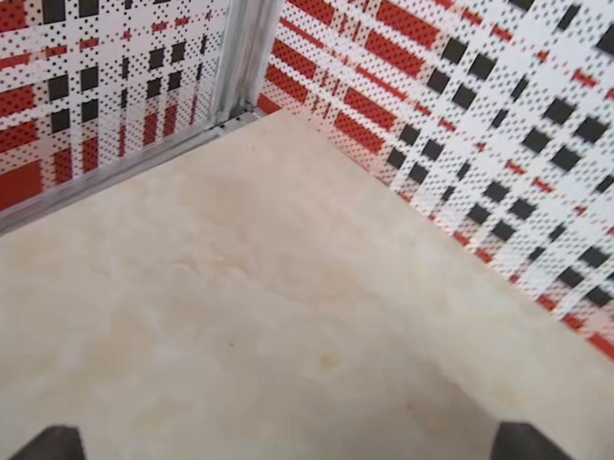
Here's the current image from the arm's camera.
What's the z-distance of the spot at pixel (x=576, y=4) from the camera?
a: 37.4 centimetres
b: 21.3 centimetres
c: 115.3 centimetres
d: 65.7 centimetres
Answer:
a
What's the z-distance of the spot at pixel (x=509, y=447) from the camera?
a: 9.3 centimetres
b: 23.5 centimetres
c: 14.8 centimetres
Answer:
a
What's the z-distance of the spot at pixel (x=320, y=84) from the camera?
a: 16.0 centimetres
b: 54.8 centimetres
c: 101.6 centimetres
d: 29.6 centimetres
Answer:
b
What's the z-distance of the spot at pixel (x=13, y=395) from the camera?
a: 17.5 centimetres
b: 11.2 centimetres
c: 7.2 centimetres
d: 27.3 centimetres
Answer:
d
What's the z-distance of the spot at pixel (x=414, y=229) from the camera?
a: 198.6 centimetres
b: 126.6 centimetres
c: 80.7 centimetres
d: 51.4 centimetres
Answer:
d
